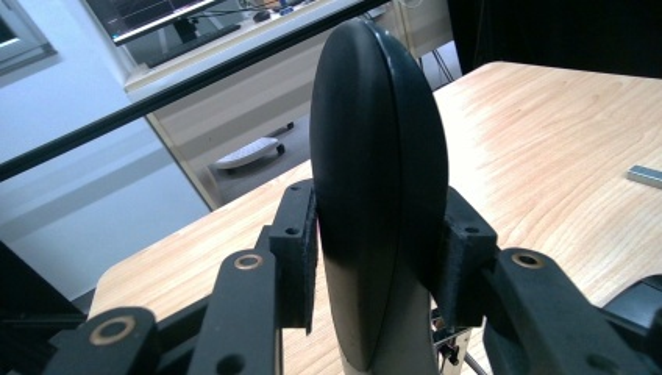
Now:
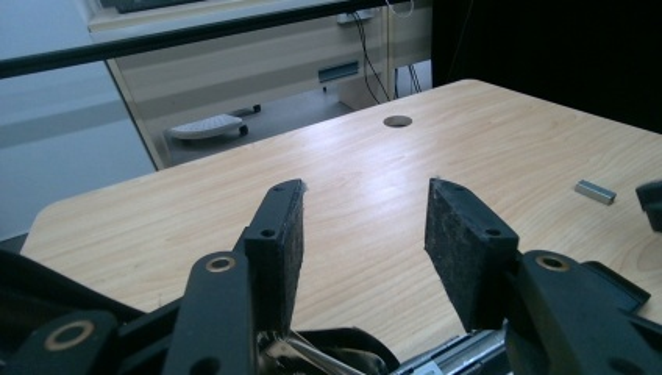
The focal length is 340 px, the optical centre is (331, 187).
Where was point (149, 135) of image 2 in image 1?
[194, 173]
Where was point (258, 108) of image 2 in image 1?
[291, 125]
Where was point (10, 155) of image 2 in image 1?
[83, 215]
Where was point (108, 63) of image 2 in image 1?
[147, 117]
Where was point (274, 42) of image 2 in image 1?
[292, 61]
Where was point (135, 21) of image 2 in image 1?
[162, 72]
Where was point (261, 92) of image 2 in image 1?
[289, 111]
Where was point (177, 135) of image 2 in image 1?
[221, 166]
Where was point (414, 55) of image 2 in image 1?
[436, 39]
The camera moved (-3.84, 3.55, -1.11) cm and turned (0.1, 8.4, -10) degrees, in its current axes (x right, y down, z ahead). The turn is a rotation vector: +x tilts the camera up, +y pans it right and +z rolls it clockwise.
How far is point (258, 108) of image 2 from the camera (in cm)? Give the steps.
Match in image 1: (291, 125)
Lens distortion: small
Corrected for the turn = (291, 125) rotated by (-0.1, -8.4, 10) degrees = (251, 113)
Parallax in x = 251 - 258 = -7 px, too small to triangulate
Depth by eye ~ 236.6 cm
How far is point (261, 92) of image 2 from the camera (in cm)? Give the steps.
Match in image 1: (289, 111)
Lens distortion: small
Corrected for the turn = (289, 111) rotated by (-0.1, -8.4, 10) degrees = (252, 99)
Parallax in x = 252 - 261 = -9 px, too small to triangulate
Depth by eye ~ 158.7 cm
